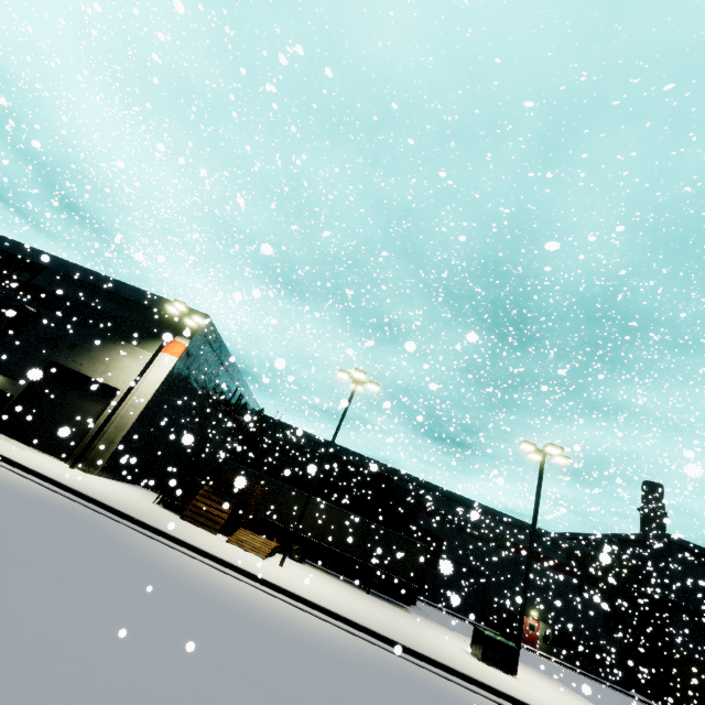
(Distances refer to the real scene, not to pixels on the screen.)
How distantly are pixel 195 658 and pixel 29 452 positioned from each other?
16.9m

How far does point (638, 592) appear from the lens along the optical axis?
39469 mm

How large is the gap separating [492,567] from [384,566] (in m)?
20.6

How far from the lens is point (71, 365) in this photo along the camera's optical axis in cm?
2141

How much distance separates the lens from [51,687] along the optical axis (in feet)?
11.7

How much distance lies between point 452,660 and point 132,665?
1177 centimetres

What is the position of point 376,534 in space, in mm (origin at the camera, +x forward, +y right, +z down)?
(24156, 1623, 12493)

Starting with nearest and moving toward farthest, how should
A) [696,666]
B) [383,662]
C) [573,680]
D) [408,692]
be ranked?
[408,692]
[383,662]
[573,680]
[696,666]

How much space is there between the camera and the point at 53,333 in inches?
877

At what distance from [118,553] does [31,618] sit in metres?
4.67

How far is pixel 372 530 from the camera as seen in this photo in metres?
24.3

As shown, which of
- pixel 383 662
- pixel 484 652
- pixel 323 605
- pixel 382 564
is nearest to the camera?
pixel 383 662

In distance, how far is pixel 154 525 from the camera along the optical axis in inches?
482

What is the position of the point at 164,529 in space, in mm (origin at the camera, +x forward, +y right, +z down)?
(12383, -6598, 6211)

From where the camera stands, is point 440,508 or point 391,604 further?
point 440,508

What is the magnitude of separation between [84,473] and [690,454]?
2279 cm

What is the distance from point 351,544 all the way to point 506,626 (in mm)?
21203

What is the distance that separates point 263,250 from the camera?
4535mm

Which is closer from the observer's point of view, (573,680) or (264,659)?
(264,659)

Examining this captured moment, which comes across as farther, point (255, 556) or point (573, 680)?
point (573, 680)

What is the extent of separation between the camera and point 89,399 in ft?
68.4

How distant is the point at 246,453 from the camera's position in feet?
134

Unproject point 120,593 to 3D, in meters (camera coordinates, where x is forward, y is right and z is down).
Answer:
(6.52, -4.29, 4.45)
